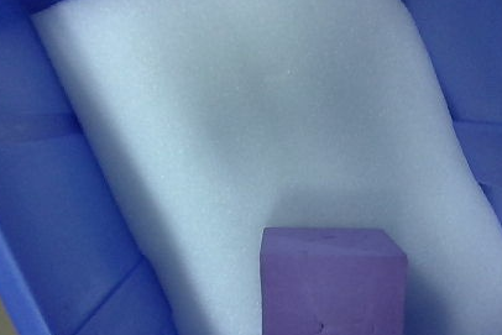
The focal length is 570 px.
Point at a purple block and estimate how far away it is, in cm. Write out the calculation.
Pixel: (333, 283)
Opposite edges: (263, 312), (402, 314)
Size in the image = sqrt((402 - 263)**2 + (314 - 312)**2) = 139 px
Actual size ~ 5.6 cm
Distance from the camera = focal length * actual size / size in the image = 570 * 5.6 / 139 = 23.0 cm
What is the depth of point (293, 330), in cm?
23.3
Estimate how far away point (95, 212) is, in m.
0.268
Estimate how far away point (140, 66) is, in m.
0.288
